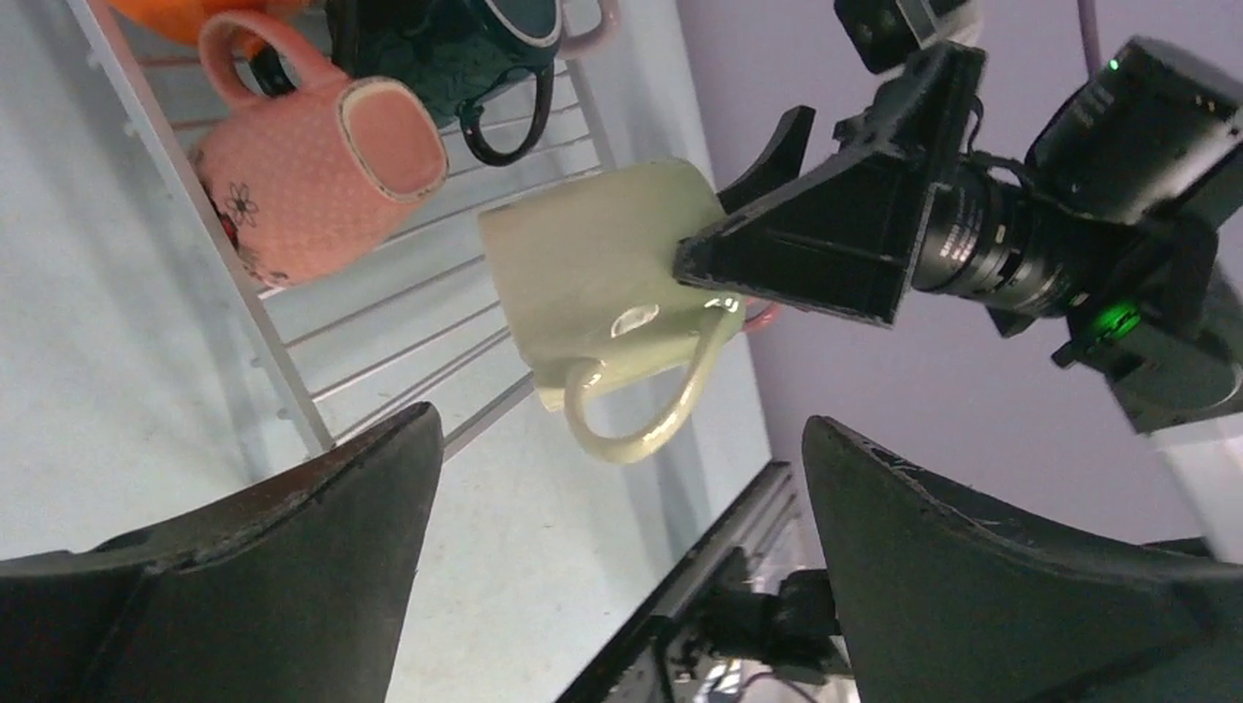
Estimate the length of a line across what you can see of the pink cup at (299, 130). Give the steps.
Physical span ~ 8.0 cm
Edges: (202, 184), (391, 80)
Span in pixels = sqrt((391 - 202)**2 + (184 - 80)**2) = 216 px
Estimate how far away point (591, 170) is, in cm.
55.6
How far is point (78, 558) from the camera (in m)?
0.066
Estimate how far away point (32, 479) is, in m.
0.228
